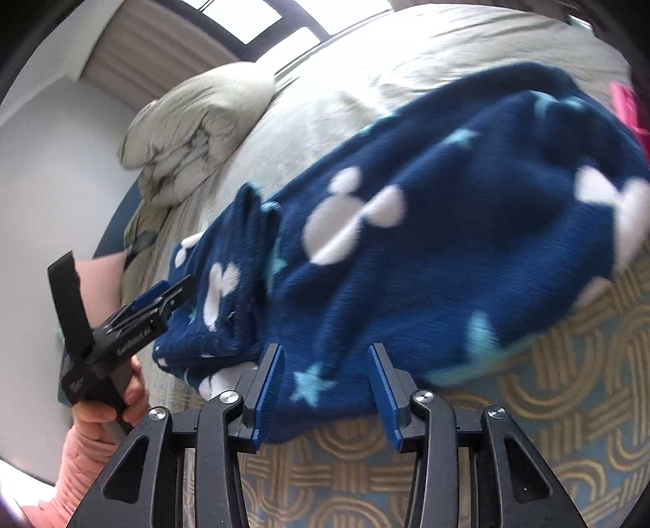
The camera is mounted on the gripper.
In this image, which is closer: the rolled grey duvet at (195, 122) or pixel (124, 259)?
The rolled grey duvet at (195, 122).
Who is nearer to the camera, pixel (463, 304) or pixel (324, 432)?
Pixel (463, 304).
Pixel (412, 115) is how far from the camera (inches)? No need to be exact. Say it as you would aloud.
Six inches.
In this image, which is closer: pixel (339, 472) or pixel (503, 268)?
Pixel (503, 268).
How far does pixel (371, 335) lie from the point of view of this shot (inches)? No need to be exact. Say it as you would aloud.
Six inches.
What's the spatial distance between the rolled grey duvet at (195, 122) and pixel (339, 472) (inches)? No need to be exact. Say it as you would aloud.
Thirty-five inches.
